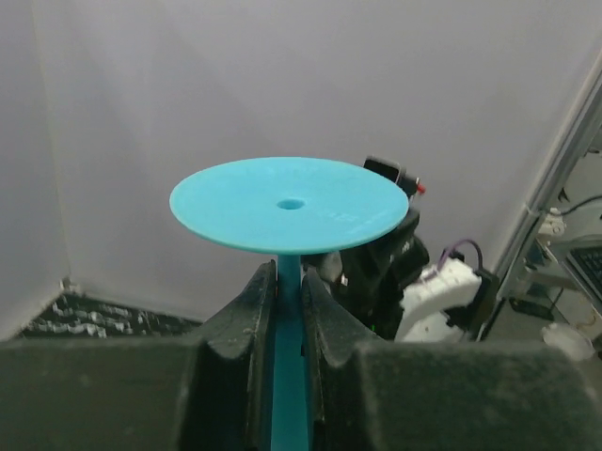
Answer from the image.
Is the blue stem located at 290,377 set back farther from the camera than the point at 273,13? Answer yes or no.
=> no
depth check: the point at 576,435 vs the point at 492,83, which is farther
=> the point at 492,83
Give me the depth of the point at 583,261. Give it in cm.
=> 65.0 cm
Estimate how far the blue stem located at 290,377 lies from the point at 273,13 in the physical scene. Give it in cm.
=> 65.9 cm
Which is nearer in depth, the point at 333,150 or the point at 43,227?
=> the point at 333,150
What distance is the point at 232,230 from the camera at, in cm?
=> 10.3 cm
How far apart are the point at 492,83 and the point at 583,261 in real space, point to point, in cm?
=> 35.7 cm
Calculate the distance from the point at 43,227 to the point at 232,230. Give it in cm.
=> 96.3 cm
